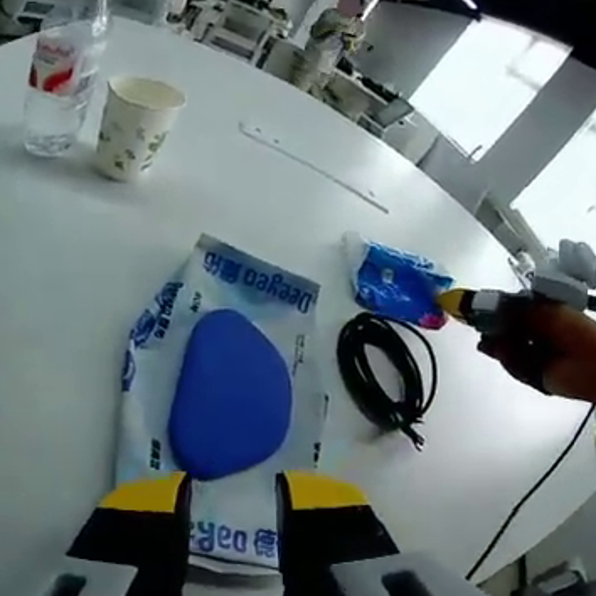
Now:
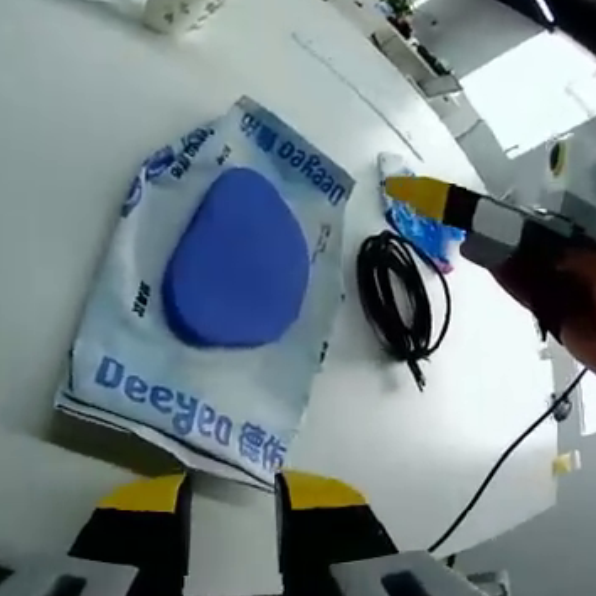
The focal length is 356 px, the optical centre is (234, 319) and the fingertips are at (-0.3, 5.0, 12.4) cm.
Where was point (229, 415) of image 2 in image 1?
[243, 528]
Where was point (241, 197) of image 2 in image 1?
[219, 338]
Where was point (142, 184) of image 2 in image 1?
[133, 356]
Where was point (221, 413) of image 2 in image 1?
[236, 528]
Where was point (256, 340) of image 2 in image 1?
[255, 460]
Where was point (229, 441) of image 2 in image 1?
[246, 547]
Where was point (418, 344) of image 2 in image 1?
[411, 407]
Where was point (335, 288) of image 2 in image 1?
[319, 393]
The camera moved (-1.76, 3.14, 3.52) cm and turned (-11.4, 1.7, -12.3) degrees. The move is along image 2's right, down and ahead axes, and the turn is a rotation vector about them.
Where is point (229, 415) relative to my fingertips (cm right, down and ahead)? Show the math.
Match in image 1: (243, 528)
Lens distortion: too large to triangulate
Depth by eye ≈ 13.6 cm
Right of the camera = (x − centre x) × depth / focal length = (229 − 234) × 13.6 / 356 = -0.2 cm
Down from the camera = (y − centre y) × depth / focal length = (415 − 319) × 13.6 / 356 = 3.7 cm
Offset = (right, down, depth) − fingertips = (-0.2, 3.7, 13.6) − (-0.3, 5.0, 12.4) = (0.1, -1.3, 1.2) cm
Would closing now pinch that exact spot? maybe
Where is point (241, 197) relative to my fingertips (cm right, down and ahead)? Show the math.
Match in image 1: (219, 338)
Lens distortion: too large to triangulate
Depth by eye ≈ 18.4 cm
Right of the camera ≈ 0.4 cm
Down from the camera ≈ -6.5 cm
Offset = (right, down, depth) − fingertips = (0.4, -6.5, 18.4) − (-0.3, 5.0, 12.4) = (0.7, -11.5, 6.0) cm
Would closing now pinch that exact spot? no
